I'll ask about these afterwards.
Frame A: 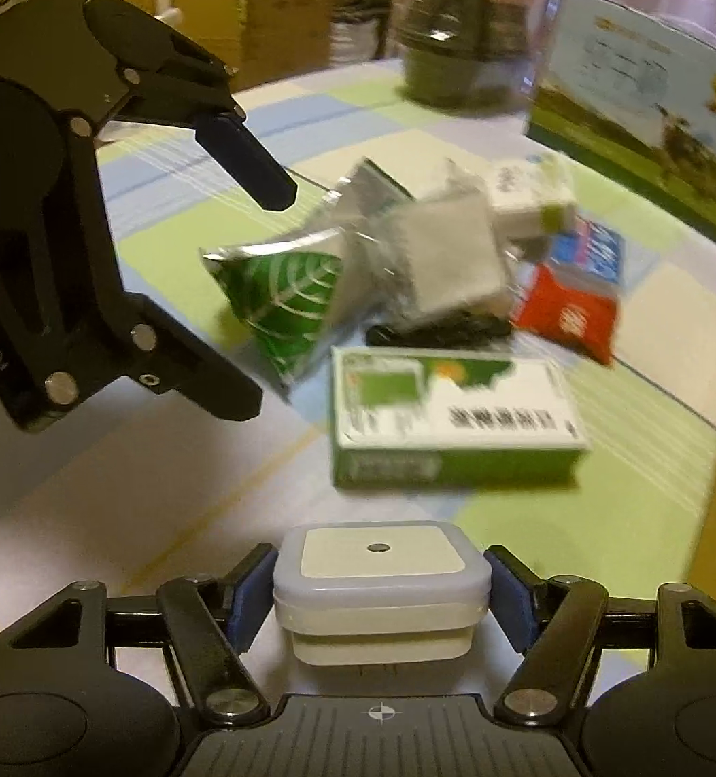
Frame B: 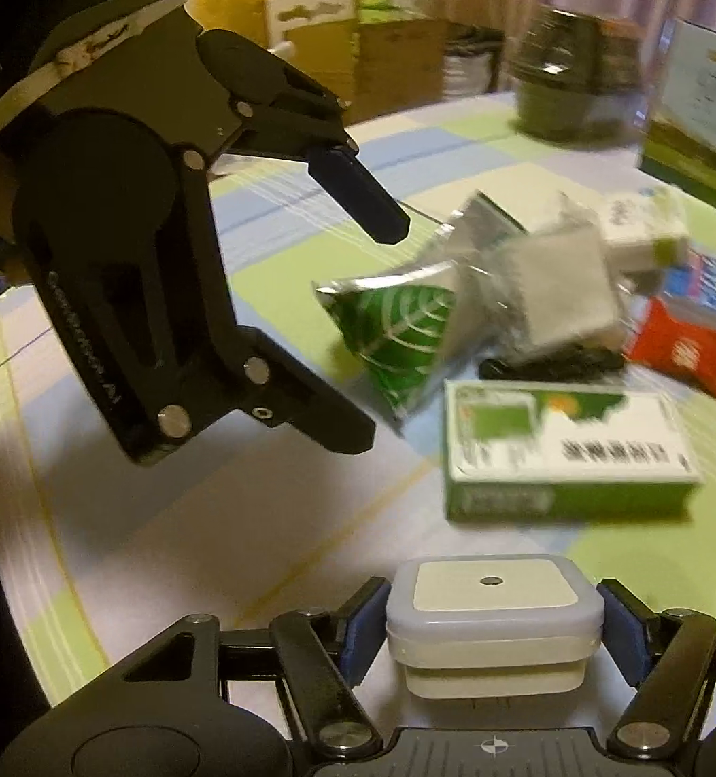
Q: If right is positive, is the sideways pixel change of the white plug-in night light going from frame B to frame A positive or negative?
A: negative
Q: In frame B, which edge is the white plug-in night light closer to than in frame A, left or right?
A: right
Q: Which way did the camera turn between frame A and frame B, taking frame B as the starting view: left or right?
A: right
